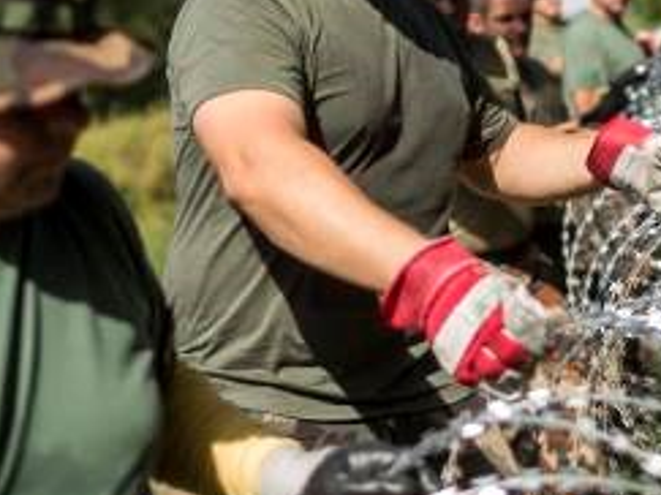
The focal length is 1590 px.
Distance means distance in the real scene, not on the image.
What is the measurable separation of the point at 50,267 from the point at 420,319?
76 centimetres

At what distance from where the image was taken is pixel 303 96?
10.8 feet

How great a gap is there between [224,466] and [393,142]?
3.81 ft

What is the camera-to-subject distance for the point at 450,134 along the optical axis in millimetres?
3616

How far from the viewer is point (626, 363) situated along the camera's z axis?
7622 mm

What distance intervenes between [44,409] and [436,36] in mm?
1856

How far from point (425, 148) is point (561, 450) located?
3.23 metres

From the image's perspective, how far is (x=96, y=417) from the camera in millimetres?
2152

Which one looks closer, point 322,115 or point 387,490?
point 387,490

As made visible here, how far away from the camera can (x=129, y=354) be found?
2236 mm

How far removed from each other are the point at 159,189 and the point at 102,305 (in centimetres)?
2049

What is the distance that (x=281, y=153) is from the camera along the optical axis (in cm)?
297

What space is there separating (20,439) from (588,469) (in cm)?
422

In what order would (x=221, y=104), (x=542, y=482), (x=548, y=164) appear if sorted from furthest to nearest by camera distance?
(x=548, y=164), (x=221, y=104), (x=542, y=482)

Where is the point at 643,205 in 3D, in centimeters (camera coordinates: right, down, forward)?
(80, -11, 405)

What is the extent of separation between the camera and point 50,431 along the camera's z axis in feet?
6.90

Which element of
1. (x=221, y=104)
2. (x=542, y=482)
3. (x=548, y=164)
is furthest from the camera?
(x=548, y=164)

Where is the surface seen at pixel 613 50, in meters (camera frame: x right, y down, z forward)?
(1.55, -1.08, 8.60)

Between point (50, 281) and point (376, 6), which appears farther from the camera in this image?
point (376, 6)

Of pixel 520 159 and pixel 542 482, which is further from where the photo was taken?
pixel 520 159

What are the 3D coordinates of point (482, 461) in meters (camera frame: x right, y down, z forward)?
(0.35, 0.49, 3.68)

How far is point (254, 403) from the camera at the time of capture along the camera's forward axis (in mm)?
3564

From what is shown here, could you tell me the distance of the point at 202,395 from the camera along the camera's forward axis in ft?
8.54
